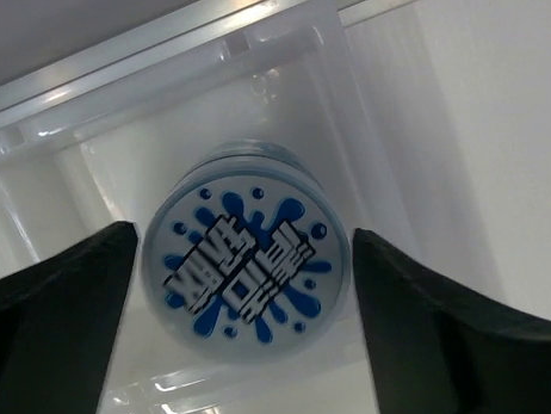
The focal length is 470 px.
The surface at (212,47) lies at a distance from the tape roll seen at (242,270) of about 7.6 centimeters.
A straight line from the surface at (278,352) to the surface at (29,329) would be 9.2 centimeters long.
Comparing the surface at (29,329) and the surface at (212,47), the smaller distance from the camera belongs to the surface at (29,329).
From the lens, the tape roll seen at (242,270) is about 15.6 centimeters away.
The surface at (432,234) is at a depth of 25.1 centimeters.
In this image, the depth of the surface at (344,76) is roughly 15.9 centimeters.
